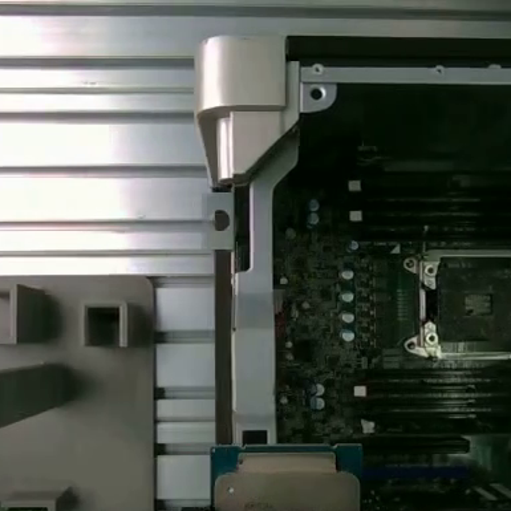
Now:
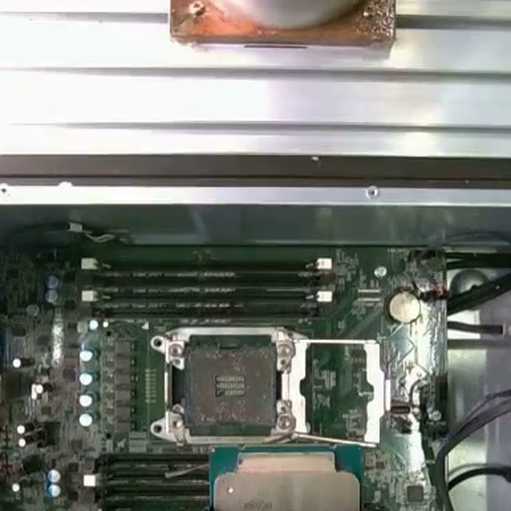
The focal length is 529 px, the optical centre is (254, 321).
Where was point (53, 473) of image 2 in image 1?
[318, 386]
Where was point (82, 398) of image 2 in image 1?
[345, 316]
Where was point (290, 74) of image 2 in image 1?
out of view
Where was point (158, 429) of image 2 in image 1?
[412, 346]
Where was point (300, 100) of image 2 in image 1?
out of view
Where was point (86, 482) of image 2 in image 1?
[357, 392]
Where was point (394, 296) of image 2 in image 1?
out of view
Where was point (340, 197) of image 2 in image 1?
out of view
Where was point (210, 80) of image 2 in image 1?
out of view
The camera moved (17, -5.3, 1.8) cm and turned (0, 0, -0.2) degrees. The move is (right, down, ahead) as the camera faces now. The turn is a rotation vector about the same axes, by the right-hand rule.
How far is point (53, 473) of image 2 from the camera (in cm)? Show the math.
Same point in image 1: (318, 386)
Lens distortion: small
Without the rotation = (318, 386) rotated by (0, 0, 0.2) degrees = (318, 386)
Parallax in x = 318 - 53 = 265 px
Pixels from centre = 318 - 254 = 64 px
Depth = (focal length * move right - pixels from centre * move ahead) / parallax = (529 * 17 - 64 * 1.8) / 265 = (8993 - 115.2) / 265 = 8877.8 / 265 = 33.5 cm
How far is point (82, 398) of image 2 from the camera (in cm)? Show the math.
Same point in image 1: (345, 316)
Lens distortion: small
Without the rotation = (345, 316) rotated by (0, 0, 0.2) degrees = (345, 316)
Parallax in x = 345 - 82 = 263 px
Pixels from centre = 345 - 254 = 91 px
Depth = (focal length * move right - pixels from centre * move ahead) / parallax = (529 * 17 - 91 * 1.8) / 263 = (8993 - 163.8) / 263 = 8829.2 / 263 = 33.6 cm
